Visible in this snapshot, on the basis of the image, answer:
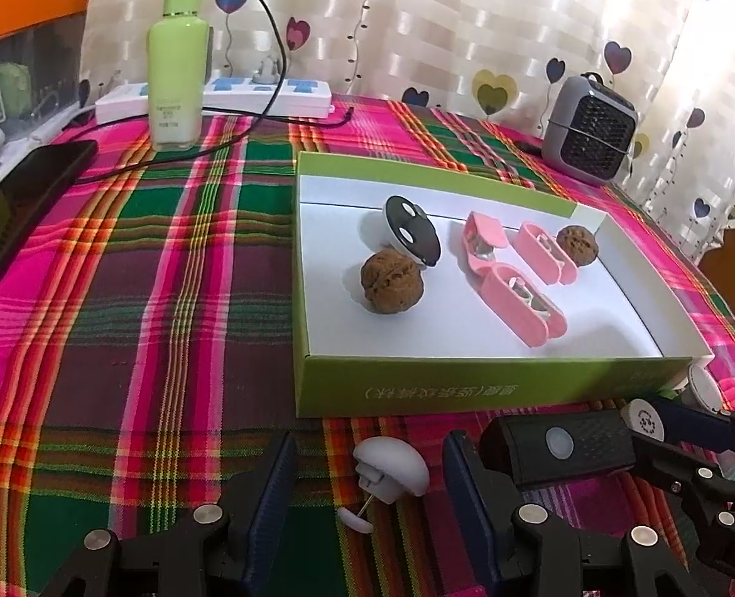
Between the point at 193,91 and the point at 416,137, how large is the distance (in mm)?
227

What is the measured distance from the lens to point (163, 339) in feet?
0.471

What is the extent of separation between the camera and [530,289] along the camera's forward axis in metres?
0.190

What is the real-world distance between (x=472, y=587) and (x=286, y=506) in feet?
0.225

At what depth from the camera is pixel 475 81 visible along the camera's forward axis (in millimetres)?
523

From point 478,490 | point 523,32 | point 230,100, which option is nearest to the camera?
point 478,490

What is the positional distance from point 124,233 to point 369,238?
141mm

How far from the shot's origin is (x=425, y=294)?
19.2cm

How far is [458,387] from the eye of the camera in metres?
0.128

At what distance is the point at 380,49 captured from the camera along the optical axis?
17.75 inches

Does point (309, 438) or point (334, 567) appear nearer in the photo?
point (334, 567)

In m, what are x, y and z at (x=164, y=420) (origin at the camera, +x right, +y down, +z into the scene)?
(-0.073, 0.042, 0.120)

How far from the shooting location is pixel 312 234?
210 millimetres

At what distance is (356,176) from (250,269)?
0.087 meters

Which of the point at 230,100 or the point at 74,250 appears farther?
the point at 230,100

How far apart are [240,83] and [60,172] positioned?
0.222 metres

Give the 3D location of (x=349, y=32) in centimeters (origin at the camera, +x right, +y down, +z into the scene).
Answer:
(-2.4, -35.7, 42.8)

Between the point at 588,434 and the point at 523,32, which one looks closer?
the point at 588,434

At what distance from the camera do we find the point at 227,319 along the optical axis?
15.8 centimetres

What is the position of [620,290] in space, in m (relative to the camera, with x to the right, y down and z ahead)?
(0.191, -0.011, 0.248)

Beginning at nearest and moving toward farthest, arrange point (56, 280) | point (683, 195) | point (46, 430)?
point (46, 430) → point (56, 280) → point (683, 195)

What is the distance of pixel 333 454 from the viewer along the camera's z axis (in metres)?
0.124

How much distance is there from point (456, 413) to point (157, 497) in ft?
0.376
